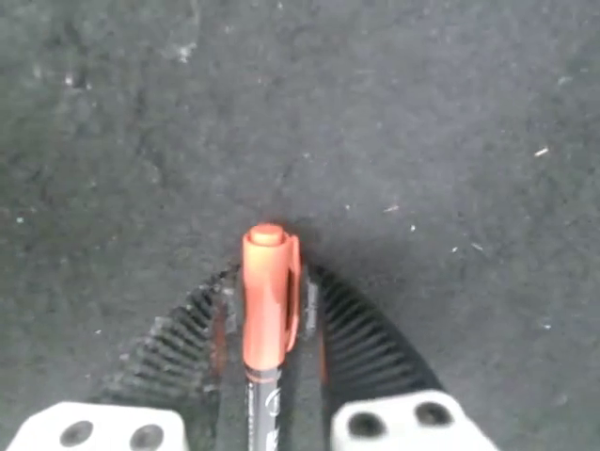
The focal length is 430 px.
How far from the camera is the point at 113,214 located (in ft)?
0.38

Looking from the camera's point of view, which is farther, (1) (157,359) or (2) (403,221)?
(2) (403,221)

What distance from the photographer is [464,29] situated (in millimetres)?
99

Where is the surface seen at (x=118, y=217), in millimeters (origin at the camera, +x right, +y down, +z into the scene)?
(-50, -2, 116)

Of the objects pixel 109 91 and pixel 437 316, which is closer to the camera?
pixel 109 91

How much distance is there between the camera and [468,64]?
103 millimetres

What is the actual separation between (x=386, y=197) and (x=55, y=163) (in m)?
0.09

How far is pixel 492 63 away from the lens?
103 mm

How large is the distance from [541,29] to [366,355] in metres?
0.08

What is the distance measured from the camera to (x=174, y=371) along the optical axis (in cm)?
9.0

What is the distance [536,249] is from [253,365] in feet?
0.29

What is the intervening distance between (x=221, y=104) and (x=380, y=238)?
57 millimetres

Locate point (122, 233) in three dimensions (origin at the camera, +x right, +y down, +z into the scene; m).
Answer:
(-0.049, 0.002, 0.118)

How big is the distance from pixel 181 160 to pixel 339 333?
0.06 metres

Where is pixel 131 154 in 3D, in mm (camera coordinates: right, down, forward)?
(-44, -18, 110)

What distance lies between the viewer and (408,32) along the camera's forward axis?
9.9 cm

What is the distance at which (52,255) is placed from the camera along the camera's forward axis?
0.12 m

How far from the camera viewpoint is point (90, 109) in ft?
0.34

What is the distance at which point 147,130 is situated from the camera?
4.22 inches

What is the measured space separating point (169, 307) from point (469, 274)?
90 millimetres
